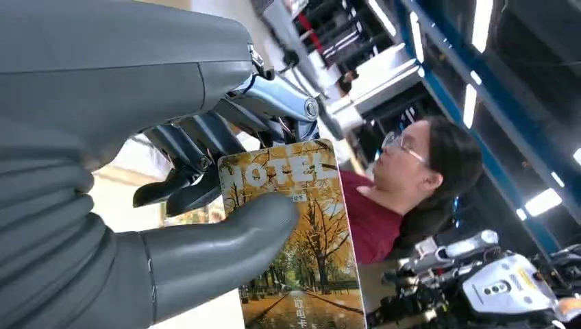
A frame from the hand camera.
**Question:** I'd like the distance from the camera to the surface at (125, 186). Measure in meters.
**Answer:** 0.365 m

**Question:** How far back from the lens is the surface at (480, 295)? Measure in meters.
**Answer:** 1.200 m

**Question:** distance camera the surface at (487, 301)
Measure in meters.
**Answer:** 1.174 m

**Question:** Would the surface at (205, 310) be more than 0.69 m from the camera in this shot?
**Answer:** no

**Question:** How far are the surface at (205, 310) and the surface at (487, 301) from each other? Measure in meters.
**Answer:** 1.245 m

